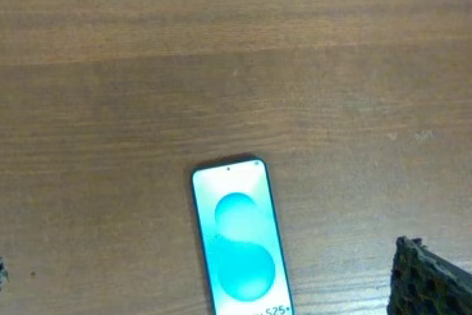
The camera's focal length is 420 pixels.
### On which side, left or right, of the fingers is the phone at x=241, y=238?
right

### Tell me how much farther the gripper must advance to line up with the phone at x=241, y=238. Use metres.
approximately 0.234 meters

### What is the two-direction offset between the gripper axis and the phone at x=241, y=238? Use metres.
right by 0.036 meters, then down by 0.207 meters

